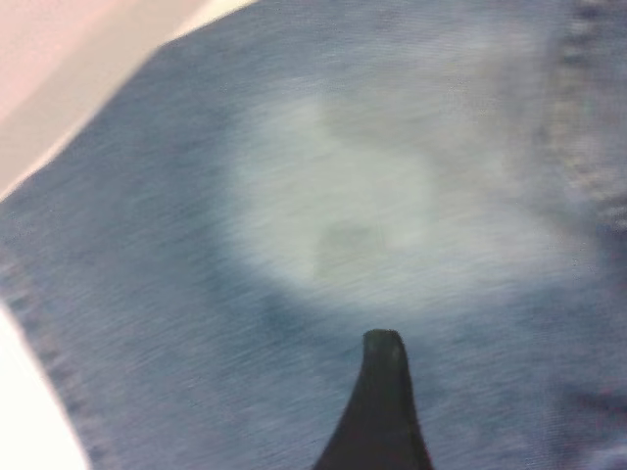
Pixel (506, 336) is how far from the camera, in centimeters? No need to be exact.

~24 centimeters

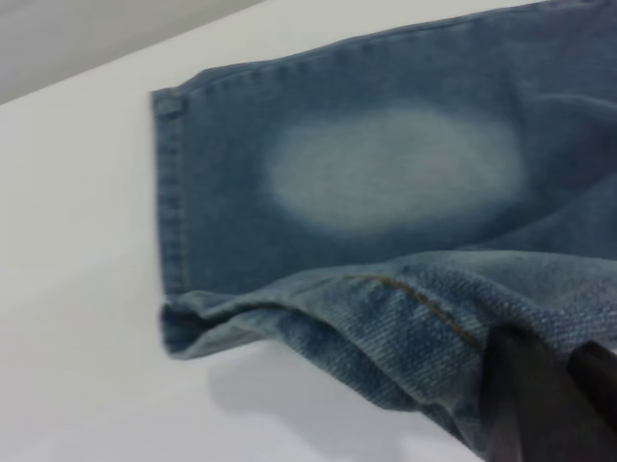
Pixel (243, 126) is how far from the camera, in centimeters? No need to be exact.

~43 centimeters

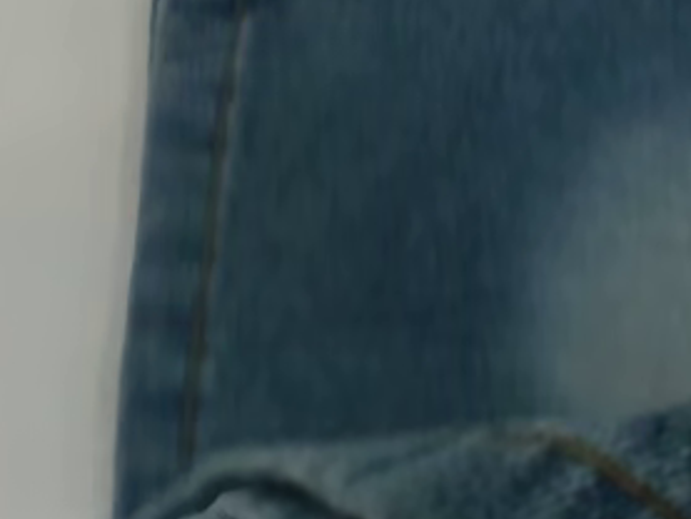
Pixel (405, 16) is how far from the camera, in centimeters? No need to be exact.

~32 centimeters

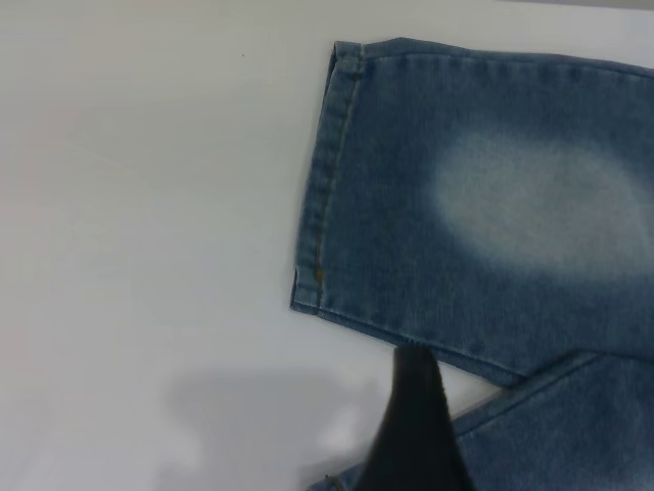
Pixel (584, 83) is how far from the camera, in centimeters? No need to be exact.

~45 centimeters

